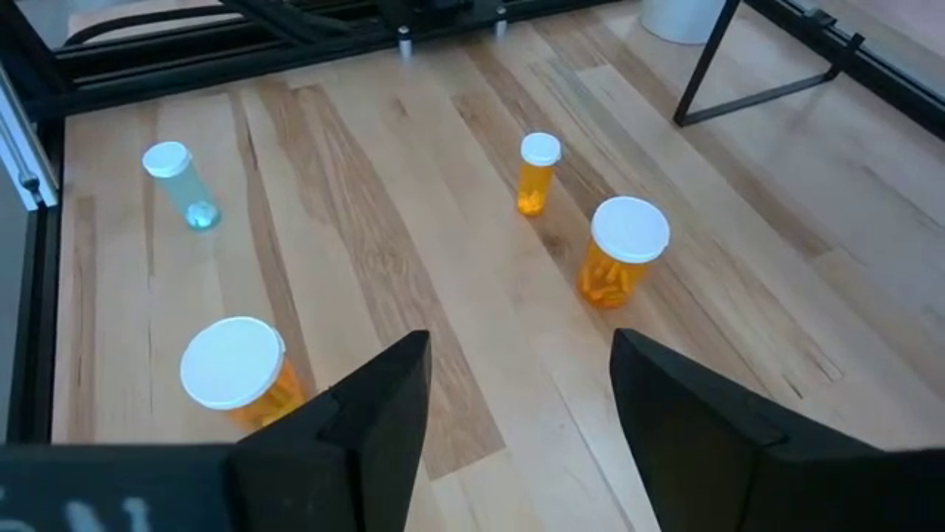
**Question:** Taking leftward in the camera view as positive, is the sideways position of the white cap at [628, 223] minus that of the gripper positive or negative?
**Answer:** negative

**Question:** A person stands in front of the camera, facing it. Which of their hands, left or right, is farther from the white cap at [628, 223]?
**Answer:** right

